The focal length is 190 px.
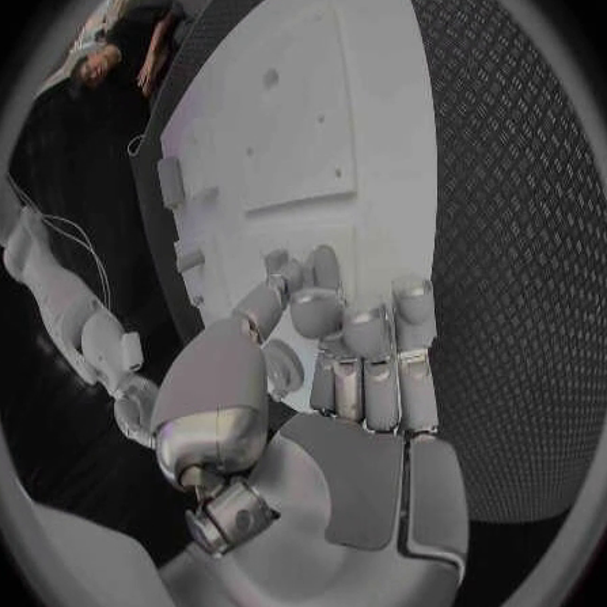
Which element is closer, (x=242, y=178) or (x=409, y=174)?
(x=409, y=174)

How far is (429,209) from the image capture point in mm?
92

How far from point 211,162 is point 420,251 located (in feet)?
0.718

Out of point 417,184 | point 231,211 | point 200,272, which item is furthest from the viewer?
point 200,272

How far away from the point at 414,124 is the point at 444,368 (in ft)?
0.481

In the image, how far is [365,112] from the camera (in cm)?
8.8

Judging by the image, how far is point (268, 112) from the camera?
116 mm

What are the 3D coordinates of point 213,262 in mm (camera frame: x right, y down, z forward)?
(-117, -43, 223)

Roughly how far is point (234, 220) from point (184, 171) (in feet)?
0.390

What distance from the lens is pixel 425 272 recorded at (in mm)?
107

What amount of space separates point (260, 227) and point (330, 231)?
0.257ft

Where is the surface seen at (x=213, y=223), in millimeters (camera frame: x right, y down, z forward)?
(-114, -82, 213)

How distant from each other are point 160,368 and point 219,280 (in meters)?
1.181

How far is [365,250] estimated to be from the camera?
0.411 feet

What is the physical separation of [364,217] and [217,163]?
0.545 feet

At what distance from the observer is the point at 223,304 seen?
0.821 ft

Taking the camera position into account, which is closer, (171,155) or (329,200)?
(329,200)

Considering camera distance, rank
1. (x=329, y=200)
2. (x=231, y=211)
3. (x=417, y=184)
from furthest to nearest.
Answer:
(x=231, y=211), (x=329, y=200), (x=417, y=184)

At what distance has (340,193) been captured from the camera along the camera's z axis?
0.120 meters

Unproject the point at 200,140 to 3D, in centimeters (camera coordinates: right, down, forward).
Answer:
(-11.7, -14.8, 16.0)

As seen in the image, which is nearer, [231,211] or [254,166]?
[254,166]

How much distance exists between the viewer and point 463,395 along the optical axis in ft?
0.389

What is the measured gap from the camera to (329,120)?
0.097 m
